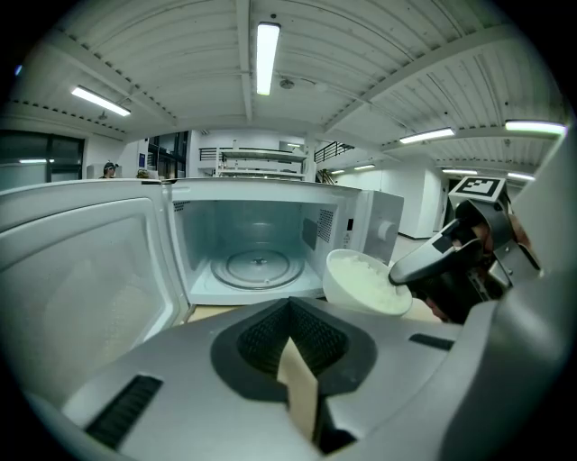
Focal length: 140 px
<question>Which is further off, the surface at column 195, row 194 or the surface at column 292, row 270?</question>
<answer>The surface at column 292, row 270.</answer>
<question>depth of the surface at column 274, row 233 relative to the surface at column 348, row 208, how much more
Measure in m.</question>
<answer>0.258m.</answer>
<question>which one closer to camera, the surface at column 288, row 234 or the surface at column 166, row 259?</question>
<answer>The surface at column 166, row 259.</answer>
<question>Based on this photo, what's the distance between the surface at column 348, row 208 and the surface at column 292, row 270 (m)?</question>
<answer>0.207m.</answer>
